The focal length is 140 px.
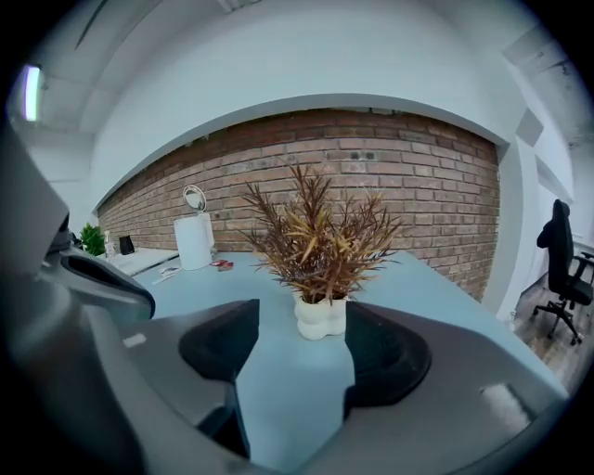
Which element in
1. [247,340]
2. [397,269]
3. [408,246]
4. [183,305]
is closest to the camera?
[247,340]

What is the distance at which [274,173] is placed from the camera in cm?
61.3

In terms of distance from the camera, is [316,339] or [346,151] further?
[346,151]

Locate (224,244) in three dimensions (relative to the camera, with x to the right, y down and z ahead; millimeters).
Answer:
(-419, 51, 726)

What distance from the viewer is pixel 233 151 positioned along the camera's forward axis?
0.617 meters

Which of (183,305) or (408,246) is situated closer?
(183,305)

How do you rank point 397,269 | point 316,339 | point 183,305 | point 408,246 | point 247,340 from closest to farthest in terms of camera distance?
point 247,340, point 316,339, point 183,305, point 397,269, point 408,246

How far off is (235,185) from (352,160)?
1.873 feet

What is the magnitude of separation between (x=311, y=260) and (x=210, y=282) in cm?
42.6

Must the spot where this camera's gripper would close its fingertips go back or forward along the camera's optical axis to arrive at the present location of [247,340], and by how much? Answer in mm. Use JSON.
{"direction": "back", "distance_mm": 33}

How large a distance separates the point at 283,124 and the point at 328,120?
20.8cm

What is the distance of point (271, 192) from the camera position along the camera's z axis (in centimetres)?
63.3

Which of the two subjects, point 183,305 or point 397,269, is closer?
point 183,305

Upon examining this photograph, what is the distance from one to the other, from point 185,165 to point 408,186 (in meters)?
1.237

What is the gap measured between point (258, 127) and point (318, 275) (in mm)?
753

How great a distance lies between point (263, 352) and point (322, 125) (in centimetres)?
79.0

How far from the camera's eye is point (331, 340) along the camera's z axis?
200mm

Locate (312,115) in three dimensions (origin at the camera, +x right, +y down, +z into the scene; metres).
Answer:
(0.061, -0.556, 0.531)

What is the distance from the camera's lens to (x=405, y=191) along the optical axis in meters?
0.540

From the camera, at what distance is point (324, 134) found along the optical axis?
546mm

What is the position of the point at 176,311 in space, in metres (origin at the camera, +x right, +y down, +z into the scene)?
(-0.302, 0.188, 0.255)

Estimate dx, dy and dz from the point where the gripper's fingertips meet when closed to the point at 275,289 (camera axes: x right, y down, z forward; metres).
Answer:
(-0.059, 0.097, 0.259)

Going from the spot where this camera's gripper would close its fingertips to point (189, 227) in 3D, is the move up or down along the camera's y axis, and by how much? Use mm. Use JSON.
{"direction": "up", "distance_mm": 83}

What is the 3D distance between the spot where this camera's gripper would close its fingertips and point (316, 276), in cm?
4.2

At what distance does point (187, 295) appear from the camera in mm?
324

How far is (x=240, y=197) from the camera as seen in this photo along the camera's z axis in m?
0.659

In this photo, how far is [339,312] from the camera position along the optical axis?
0.194 meters
